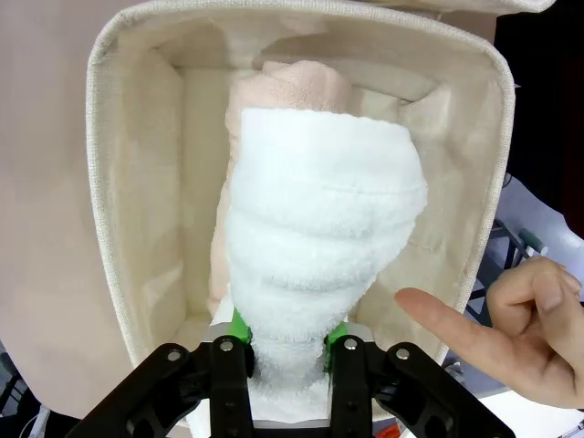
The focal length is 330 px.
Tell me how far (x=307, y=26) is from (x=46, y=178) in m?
0.269

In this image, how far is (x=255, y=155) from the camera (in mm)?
95

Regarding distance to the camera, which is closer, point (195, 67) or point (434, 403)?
point (434, 403)

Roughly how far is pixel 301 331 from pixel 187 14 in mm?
141

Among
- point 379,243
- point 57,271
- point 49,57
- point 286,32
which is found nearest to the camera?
point 379,243

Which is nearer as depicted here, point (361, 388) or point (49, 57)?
point (361, 388)

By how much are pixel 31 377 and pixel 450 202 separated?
0.617 metres

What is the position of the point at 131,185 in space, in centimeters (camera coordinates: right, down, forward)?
(-9.3, -2.3, 17.4)

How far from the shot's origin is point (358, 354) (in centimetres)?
9.9

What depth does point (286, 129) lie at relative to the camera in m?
0.089

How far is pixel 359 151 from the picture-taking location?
8.9 cm

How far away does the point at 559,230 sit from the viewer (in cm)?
120.9

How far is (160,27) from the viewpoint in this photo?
0.437 ft

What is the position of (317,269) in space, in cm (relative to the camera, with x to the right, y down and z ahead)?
(0.7, 1.3, 9.6)

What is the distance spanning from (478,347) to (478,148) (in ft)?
0.390

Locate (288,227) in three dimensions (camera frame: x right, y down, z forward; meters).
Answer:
(-0.001, 0.001, 0.094)

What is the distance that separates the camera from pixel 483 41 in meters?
0.131

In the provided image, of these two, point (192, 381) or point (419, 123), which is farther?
point (419, 123)

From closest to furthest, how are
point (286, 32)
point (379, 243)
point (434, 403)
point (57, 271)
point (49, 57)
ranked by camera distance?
1. point (434, 403)
2. point (379, 243)
3. point (286, 32)
4. point (49, 57)
5. point (57, 271)

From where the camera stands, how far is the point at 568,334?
0.110m

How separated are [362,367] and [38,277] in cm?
37.0

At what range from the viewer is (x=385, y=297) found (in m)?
0.297

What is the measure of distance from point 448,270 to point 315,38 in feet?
0.577
